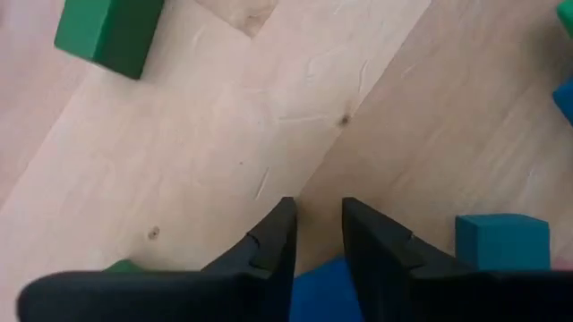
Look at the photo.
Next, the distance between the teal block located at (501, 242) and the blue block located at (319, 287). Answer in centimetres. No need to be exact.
6 centimetres.
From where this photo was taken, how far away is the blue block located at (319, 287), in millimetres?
108 millimetres.
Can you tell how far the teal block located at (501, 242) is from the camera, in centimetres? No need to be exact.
10 centimetres.
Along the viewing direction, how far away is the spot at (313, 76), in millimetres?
108 millimetres.
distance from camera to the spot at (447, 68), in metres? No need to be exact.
0.11 metres.
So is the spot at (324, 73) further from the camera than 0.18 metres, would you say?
No.
